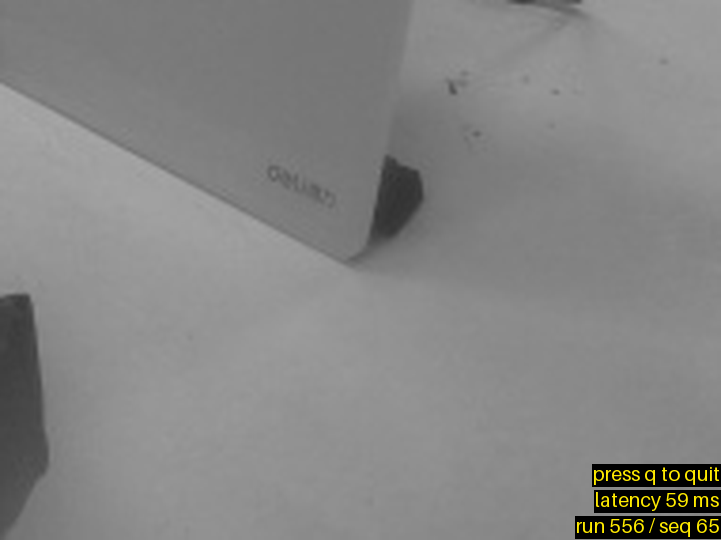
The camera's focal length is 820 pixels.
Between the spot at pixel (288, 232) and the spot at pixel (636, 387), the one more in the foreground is the spot at pixel (636, 387).
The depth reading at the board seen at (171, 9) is 20.7 centimeters.
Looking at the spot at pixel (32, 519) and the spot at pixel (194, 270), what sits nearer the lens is the spot at pixel (32, 519).
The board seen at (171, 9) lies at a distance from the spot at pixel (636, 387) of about 14.3 centimeters.
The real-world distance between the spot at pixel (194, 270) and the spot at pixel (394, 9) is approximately 7.7 centimeters.
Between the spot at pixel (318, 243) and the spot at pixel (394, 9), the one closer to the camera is the spot at pixel (394, 9).
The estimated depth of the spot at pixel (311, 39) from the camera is 18.3 centimeters.
